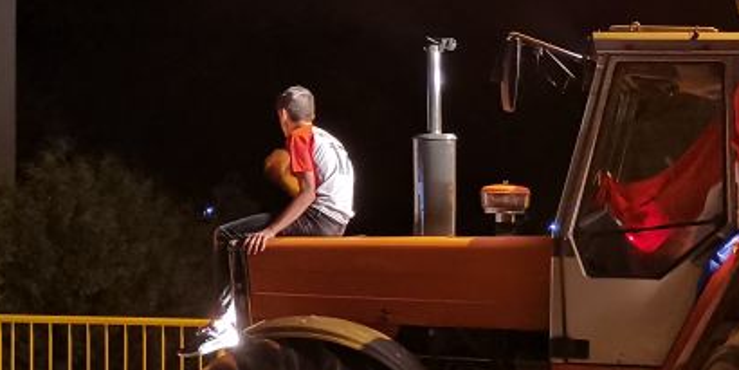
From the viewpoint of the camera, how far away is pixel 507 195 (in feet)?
22.8

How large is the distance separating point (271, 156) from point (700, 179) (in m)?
2.24

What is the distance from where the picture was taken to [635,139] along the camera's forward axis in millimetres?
6530

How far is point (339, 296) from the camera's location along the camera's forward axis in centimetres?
722

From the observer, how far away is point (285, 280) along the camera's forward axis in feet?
24.0

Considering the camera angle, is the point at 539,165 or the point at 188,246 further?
the point at 188,246

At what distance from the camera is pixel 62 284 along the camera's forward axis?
20947mm

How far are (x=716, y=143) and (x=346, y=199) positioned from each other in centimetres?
211

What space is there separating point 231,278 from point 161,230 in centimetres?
1518

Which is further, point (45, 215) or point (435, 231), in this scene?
point (45, 215)

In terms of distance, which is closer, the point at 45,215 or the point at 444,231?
the point at 444,231

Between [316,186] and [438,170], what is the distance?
62 cm

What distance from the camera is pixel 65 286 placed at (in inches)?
826

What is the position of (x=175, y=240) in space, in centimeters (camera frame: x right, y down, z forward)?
(-291, 87, 2293)

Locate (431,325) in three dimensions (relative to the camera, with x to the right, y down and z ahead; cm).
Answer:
(30, 67, 704)

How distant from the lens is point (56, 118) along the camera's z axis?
147ft

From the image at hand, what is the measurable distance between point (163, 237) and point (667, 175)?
16.5 m

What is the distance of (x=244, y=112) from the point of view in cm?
5209

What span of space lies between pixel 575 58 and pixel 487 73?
407mm

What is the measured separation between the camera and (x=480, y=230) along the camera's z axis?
303 inches

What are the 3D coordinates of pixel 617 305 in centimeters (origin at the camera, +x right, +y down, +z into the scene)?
(112, 55, 657)
